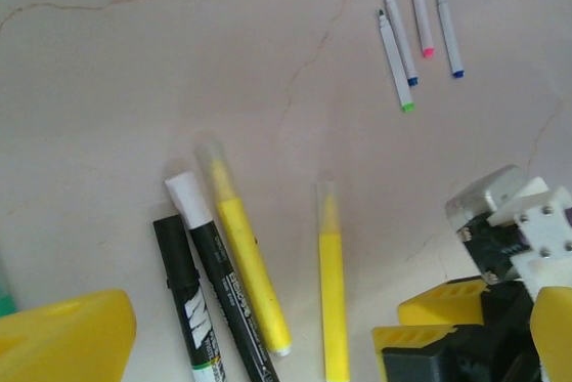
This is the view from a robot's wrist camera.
Which word wrongly describes where the black marker seen at (198, 308) is relative to the pen caps seen at (325, 207), right or left?
Right
In top-left-origin pixel coordinates, would checking whether the y of the black marker seen at (198, 308) exceeds the y of the pen caps seen at (325, 207) return true?
Yes
Suppose the pen caps seen at (325, 207) is centered in the frame; which way should the camera turn to center the black marker seen at (198, 308) instead, right or left?
Left
If the image is covered over from the top downward, is the black marker seen at (198, 308) hidden before the pen caps seen at (325, 207)?
No
